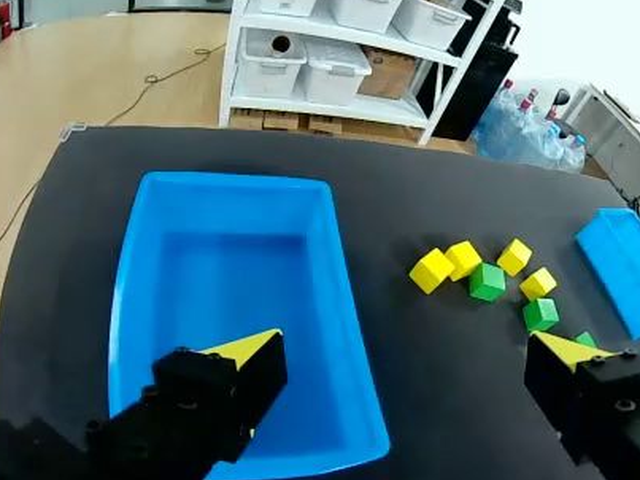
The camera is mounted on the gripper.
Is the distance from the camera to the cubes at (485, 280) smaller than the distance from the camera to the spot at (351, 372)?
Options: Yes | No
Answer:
No
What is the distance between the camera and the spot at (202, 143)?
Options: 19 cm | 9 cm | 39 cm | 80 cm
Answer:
39 cm
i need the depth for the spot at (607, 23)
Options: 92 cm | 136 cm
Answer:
136 cm
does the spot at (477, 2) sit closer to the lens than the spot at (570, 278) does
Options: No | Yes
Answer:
No
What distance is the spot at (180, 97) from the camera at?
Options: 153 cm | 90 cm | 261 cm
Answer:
153 cm
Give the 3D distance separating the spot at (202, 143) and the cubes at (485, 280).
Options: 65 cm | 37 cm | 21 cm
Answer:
37 cm
